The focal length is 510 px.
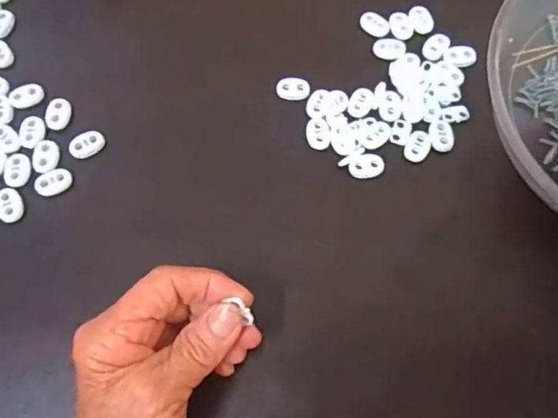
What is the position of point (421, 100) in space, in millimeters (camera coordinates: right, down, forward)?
(97, -74, 351)

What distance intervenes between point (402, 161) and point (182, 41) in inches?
7.37

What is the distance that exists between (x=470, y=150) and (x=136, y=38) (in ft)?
0.833

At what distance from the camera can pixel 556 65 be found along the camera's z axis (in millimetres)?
364

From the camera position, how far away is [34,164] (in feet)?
1.074

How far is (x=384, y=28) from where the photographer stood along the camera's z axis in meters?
0.374

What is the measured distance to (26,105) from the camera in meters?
0.347

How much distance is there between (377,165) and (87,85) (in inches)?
8.22

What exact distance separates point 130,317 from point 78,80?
0.669ft

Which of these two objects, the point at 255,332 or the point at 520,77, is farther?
the point at 520,77

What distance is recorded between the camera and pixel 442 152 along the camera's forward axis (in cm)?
34.1

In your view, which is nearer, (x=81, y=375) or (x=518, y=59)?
(x=81, y=375)

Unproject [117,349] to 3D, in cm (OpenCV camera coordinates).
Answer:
(-7.2, 6.3, 22.8)

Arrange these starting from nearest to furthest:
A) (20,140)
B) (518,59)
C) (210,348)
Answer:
1. (210,348)
2. (20,140)
3. (518,59)

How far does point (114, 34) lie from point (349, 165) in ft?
0.664

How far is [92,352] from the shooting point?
0.746 feet

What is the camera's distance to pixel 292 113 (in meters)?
0.348

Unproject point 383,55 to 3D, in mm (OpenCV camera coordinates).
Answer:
(74, -110, 366)

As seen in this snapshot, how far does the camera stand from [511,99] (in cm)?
35.3

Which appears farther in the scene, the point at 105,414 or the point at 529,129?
the point at 529,129

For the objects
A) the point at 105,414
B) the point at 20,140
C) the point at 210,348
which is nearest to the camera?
the point at 105,414

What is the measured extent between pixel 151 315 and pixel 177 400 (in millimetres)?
40

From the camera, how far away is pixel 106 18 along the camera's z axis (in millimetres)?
386
